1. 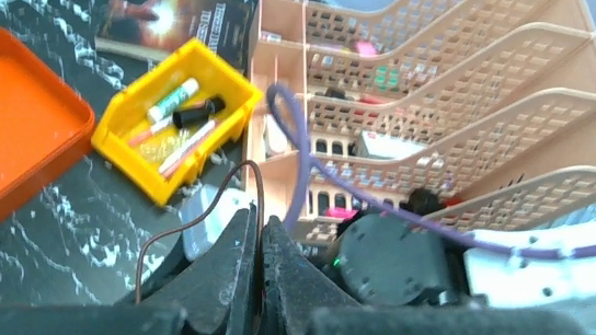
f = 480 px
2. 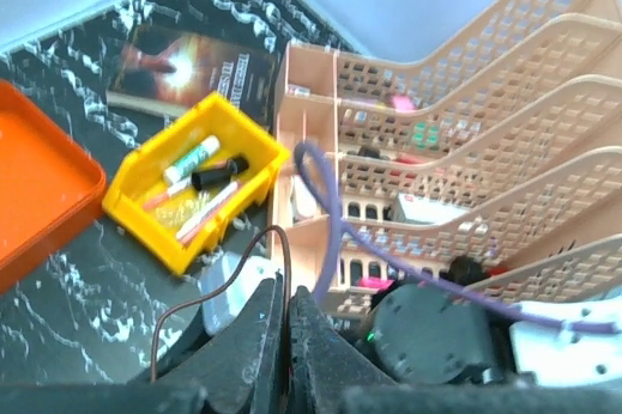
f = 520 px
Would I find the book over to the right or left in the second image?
left

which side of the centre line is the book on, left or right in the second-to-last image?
left

